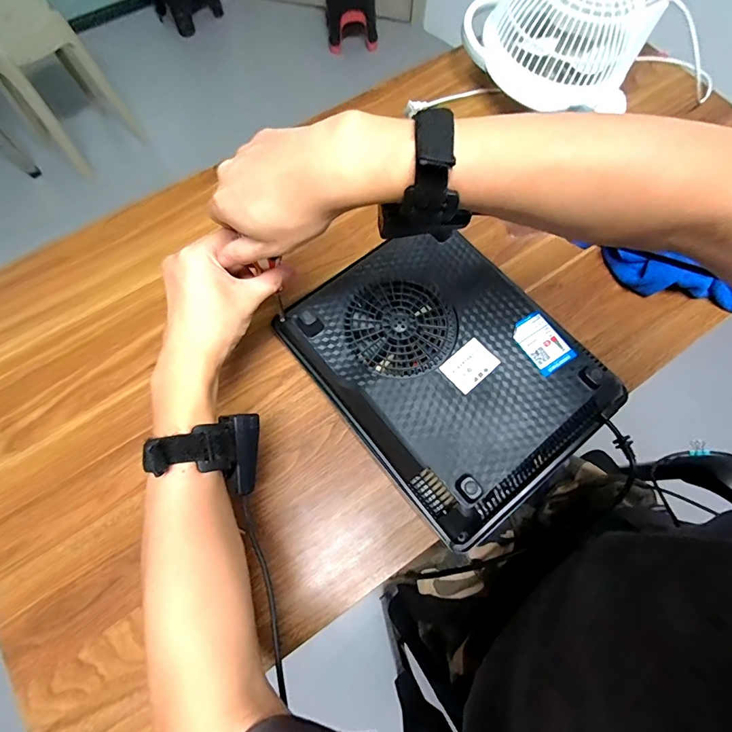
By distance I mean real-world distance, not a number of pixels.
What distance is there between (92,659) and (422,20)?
8.727 feet

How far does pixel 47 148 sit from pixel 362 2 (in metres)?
1.481

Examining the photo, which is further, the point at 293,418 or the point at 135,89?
the point at 135,89

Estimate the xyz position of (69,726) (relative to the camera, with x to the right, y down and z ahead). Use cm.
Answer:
(-27.5, 33.4, 37.5)

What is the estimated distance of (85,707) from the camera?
38.2 cm

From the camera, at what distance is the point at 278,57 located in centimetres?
188.7

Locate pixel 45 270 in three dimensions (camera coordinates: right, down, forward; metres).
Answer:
(-0.448, -0.133, 0.565)

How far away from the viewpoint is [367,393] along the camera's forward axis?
1.421 ft

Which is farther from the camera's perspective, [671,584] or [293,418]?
[293,418]

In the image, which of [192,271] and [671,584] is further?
[192,271]

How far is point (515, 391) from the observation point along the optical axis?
0.430m

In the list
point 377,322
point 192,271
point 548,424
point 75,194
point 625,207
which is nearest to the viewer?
point 625,207

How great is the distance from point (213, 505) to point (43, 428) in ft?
1.050

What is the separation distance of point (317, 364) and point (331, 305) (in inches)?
2.89

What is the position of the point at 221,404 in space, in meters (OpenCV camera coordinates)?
(-0.168, 0.045, 0.471)

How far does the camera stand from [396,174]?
24.9 cm

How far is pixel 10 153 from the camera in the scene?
4.983ft

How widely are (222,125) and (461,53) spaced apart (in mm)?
1616

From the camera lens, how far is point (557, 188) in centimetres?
24.1

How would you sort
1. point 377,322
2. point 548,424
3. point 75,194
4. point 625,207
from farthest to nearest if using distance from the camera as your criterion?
point 75,194 → point 377,322 → point 548,424 → point 625,207

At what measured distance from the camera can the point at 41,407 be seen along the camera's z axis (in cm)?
47.3

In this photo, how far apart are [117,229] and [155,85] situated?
5.742ft

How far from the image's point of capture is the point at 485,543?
1.684 feet
